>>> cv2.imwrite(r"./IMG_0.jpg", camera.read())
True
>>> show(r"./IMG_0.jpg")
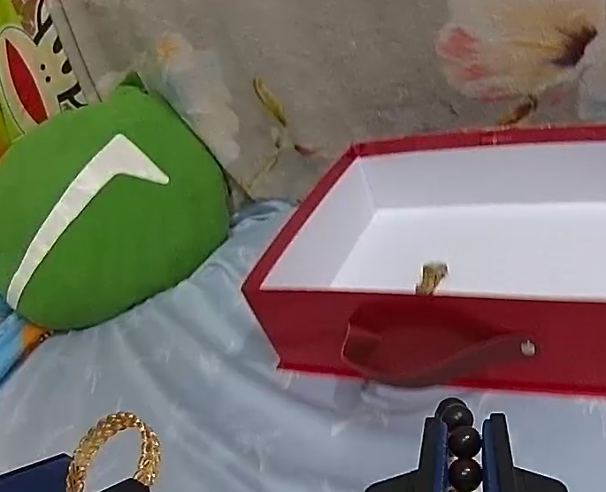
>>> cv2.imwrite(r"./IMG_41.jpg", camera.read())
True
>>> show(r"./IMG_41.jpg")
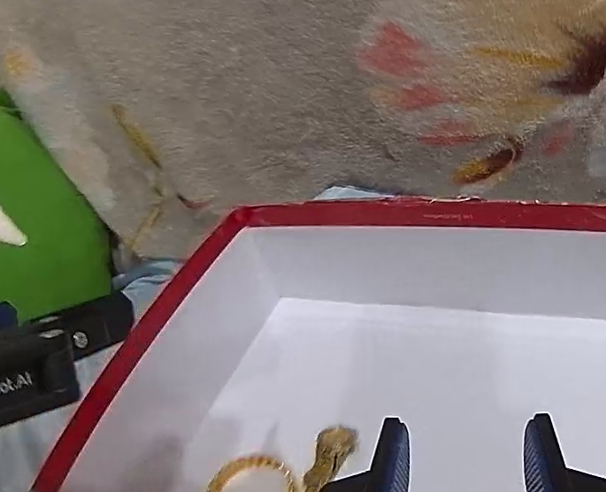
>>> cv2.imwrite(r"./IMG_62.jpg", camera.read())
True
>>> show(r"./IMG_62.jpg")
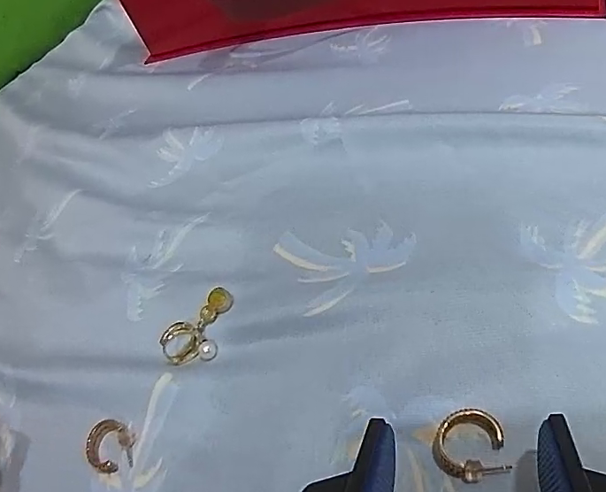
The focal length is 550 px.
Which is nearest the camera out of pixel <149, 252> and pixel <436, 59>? pixel <149, 252>
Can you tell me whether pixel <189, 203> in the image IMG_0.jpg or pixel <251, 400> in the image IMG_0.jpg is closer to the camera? pixel <251, 400> in the image IMG_0.jpg
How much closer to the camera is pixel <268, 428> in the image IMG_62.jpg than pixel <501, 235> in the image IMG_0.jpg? 36.4 centimeters
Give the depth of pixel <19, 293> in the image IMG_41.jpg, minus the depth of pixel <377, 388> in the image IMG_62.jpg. 34.7 centimeters
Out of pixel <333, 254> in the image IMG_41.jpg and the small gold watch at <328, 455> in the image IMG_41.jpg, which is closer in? the small gold watch at <328, 455> in the image IMG_41.jpg
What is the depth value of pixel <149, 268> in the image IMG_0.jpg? 68.7 centimeters
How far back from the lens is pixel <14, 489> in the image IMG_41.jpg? 37.8 centimeters
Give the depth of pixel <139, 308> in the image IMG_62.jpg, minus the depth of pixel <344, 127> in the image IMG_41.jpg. -17.7 centimeters
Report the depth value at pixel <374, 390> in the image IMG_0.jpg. 41.9 centimeters
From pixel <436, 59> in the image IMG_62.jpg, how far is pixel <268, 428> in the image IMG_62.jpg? 19.8 centimeters
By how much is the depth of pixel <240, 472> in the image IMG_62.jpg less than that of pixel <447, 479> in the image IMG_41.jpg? 12.1 centimeters
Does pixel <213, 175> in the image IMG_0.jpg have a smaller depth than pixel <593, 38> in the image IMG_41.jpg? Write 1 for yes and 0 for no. 0
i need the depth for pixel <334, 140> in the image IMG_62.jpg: 23.2 centimeters
